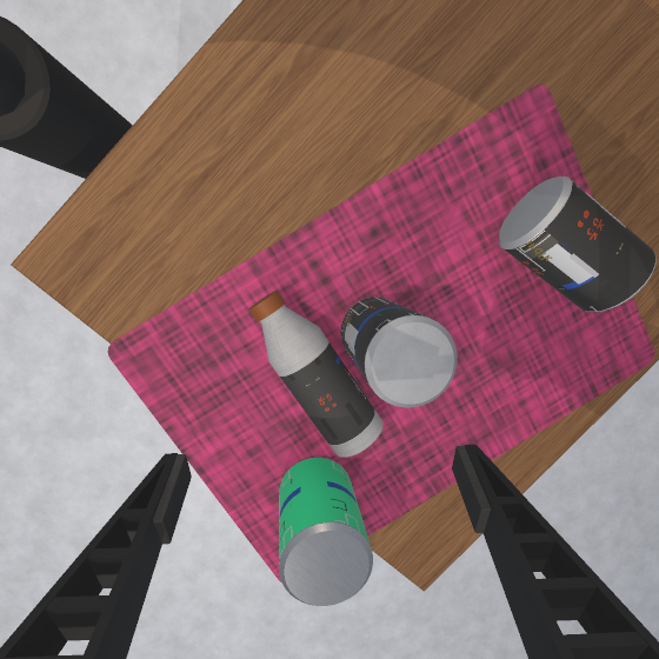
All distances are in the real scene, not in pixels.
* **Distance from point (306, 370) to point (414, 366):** 10cm
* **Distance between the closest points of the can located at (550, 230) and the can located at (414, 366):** 10cm
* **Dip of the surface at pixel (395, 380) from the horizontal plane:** 0 degrees
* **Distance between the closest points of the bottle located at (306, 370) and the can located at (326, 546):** 2cm
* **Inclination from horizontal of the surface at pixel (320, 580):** 0 degrees
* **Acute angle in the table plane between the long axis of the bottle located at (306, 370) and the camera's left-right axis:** 57 degrees
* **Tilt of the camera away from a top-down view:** 13 degrees
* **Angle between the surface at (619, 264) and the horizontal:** 6 degrees
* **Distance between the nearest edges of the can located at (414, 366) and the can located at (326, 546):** 10cm
